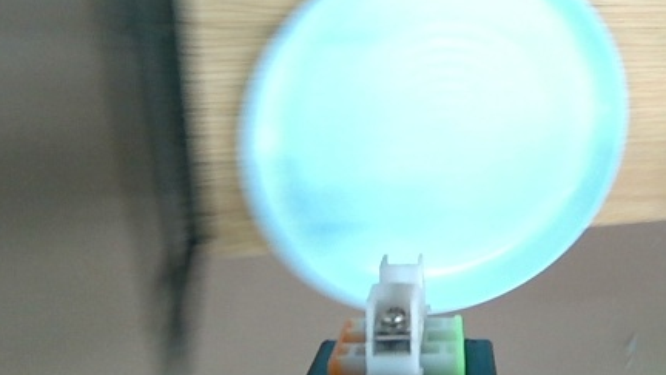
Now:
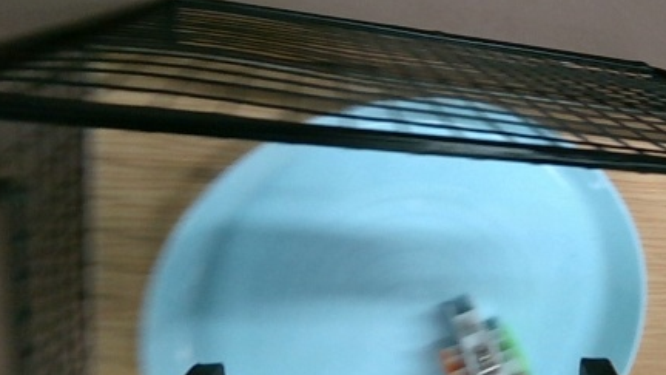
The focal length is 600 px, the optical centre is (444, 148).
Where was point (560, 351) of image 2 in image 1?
[561, 157]
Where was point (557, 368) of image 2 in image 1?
[560, 171]
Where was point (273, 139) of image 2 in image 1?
out of view
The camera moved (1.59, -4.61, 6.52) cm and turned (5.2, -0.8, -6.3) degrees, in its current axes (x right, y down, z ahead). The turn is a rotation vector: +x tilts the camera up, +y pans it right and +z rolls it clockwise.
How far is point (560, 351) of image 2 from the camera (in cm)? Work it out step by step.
In image 1: (561, 157)
Lens distortion: small
Corrected for the turn = (561, 157) rotated by (-5.2, 0.8, 6.3) degrees = (566, 225)
Disparity in y = 225 − 351 = -126 px
Pixels from centre = 225 − 148 = 77 px
Depth = (focal length × move down − pixels from centre × move ahead) ÷ disparity = (600 × (-4.61) − 77 × 6.52) ÷ (-126) = (-2766 − 502.04) ÷ (-126) = -3268.04 ÷ (-126) = 25.9 cm
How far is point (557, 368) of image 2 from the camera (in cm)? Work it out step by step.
In image 1: (560, 171)
Lens distortion: small
Corrected for the turn = (560, 171) rotated by (-5.2, 0.8, 6.3) degrees = (563, 239)
Disparity in y = 239 − 368 = -129 px
Pixels from centre = 239 − 148 = 91 px
Depth = (focal length × move down − pixels from centre × move ahead) ÷ disparity = (600 × (-4.61) − 91 × 6.52) ÷ (-129) = (-2766 − 593.32) ÷ (-129) = -3359.32 ÷ (-129) = 26.0 cm
